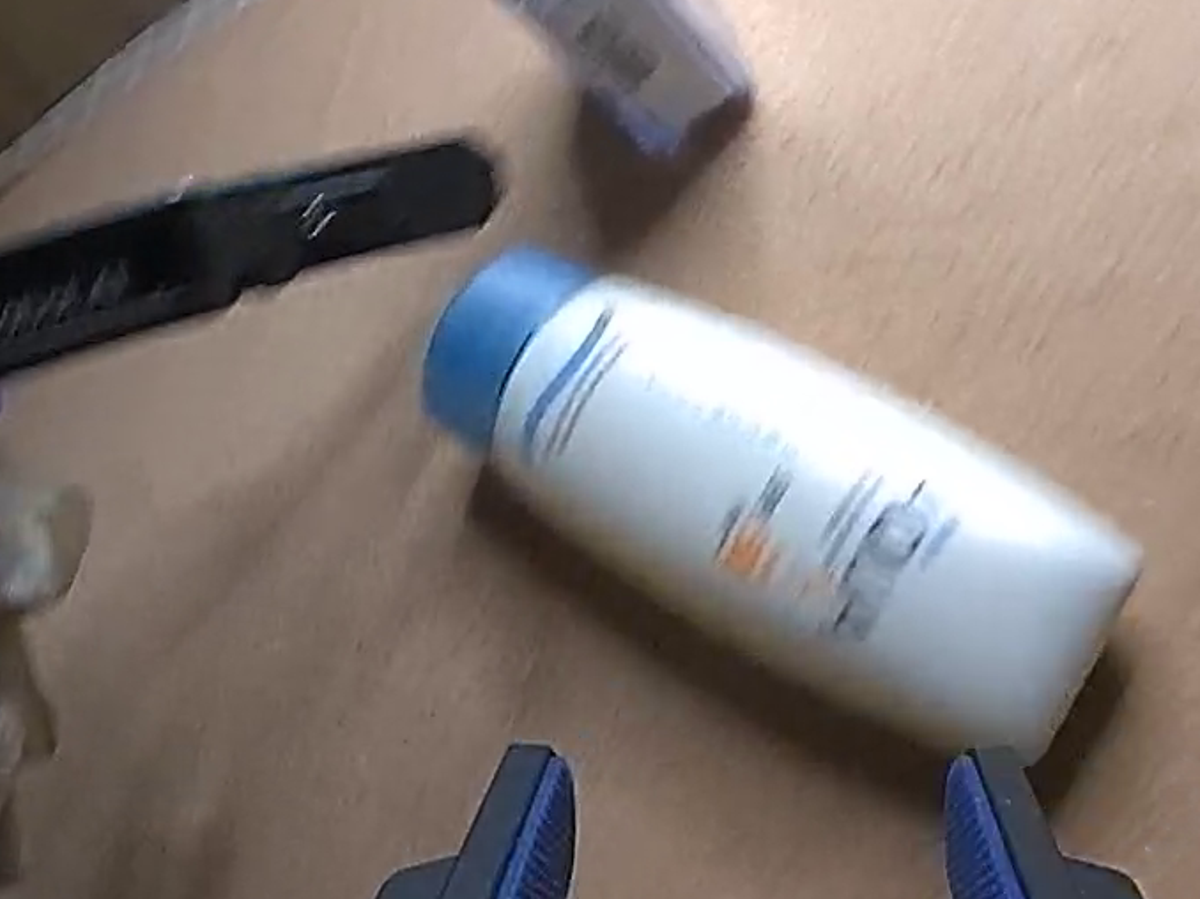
Camera-to-small white box at (x=645, y=45) range? Use a full sentence. -> The distance from the camera to the small white box at (x=645, y=45) is 21.5cm.
From this photo, how wide is the white AQUA sunscreen tube? Use a full sentence. -> Edge to edge, the white AQUA sunscreen tube spans 4.5cm.
